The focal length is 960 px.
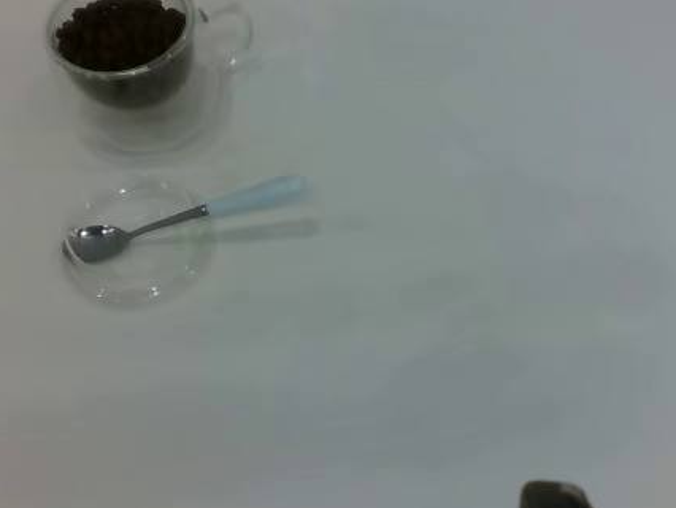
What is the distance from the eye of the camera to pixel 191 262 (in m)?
0.569

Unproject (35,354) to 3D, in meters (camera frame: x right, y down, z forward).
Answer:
(-0.167, 0.056, 0.541)

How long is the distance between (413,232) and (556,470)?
16.4 centimetres

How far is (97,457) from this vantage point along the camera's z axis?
1.658 feet

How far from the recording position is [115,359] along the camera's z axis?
537 mm

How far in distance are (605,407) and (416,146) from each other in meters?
0.203

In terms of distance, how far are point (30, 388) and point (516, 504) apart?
0.266m

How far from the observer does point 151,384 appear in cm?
52.7

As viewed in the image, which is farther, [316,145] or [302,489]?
[316,145]

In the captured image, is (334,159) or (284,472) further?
(334,159)

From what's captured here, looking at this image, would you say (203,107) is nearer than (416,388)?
No

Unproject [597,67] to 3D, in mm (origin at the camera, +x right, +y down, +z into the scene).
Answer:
(170, -122, 636)

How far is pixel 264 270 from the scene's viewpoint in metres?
0.563

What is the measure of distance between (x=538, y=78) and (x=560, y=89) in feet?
0.055

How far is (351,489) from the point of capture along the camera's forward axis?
1.599 feet

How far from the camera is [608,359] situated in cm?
51.9

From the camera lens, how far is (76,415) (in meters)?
0.520

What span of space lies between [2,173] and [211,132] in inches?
5.16

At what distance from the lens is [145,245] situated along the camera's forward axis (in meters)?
0.577

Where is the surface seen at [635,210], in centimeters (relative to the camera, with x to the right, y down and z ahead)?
(17.7, -2.6, 57.2)

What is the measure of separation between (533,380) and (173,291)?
210mm
